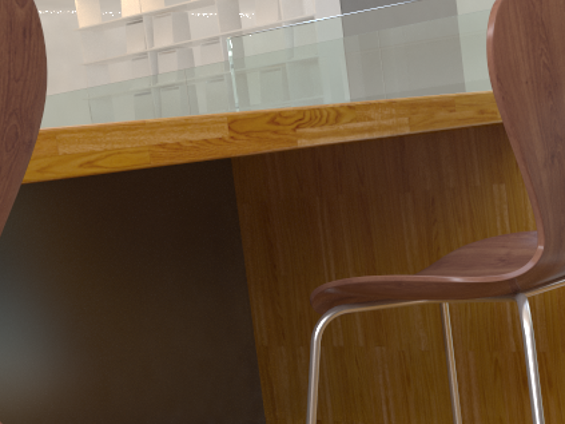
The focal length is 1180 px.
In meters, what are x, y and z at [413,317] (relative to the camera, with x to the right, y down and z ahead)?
(0.24, 0.19, 2.17)

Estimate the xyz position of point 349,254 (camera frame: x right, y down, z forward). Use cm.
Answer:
(13, 8, 225)

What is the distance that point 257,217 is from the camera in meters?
2.38

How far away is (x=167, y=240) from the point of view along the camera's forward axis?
7.39ft

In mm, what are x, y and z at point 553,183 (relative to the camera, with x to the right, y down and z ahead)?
(303, -31, 1319)

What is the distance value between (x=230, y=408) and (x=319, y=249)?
0.37 metres

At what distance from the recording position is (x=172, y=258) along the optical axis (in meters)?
2.26

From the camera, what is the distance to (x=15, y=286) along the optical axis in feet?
6.47

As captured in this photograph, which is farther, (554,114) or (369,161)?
(369,161)

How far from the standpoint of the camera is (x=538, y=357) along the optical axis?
202 centimetres

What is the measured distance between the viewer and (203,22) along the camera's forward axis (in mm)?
14769

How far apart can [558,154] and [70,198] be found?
1.02 meters

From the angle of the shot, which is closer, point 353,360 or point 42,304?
point 42,304

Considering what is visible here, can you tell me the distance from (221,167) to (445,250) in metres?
0.52

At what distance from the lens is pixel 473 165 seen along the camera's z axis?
6.74 feet

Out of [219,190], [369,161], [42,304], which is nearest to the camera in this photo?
[42,304]

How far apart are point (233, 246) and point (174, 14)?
866cm

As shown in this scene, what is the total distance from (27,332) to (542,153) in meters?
1.03

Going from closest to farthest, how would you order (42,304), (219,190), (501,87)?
(501,87), (42,304), (219,190)

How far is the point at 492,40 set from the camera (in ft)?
3.97

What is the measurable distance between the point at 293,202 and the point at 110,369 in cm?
49

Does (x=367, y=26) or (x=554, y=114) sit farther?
(x=367, y=26)

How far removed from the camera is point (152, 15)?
433 inches
